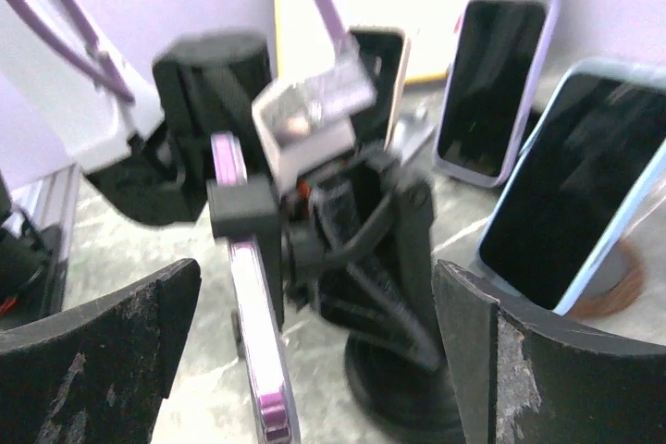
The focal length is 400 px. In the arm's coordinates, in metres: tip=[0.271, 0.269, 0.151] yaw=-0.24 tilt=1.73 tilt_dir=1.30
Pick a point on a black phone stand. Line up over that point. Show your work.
Black phone stand: at (385, 277)
Spot straight below the gripper: (380, 431)
Error right in the image ≈ 0.020 m
Error up in the image ≈ 0.048 m
Image right, in the arm's axes = (cos(yaw), sin(yaw)) = (cos(-0.24), sin(-0.24)) = (0.971, -0.238)
Image up, in the arm's axes = (-sin(yaw), cos(yaw)) = (0.238, 0.971)
Move = error right × image right + error up × image up = 0.020 × (0.971, -0.238) + 0.048 × (0.238, 0.971) = (0.031, 0.042) m
New position = tip + move = (0.271, 0.269) + (0.031, 0.042) = (0.302, 0.311) m
Distance to move = √(0.031² + 0.042²) = 0.052 m
Lined up already (within 0.02 m)? 0.052 ≥ 0.02, so no
